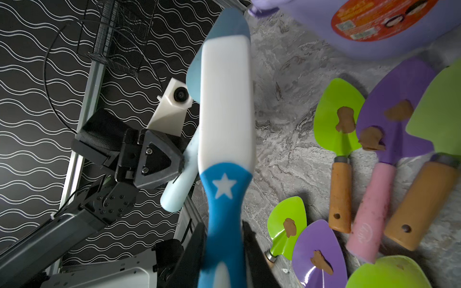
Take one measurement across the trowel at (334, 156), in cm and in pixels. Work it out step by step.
Actual span ≈ 19.2 cm
Opposite edges: (329, 226), (341, 79)
Span in pixels = √((341 − 329)² + (226 − 79)²) = 147 px
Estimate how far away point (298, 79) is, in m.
0.325
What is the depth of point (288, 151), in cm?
31.2
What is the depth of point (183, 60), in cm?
59.3
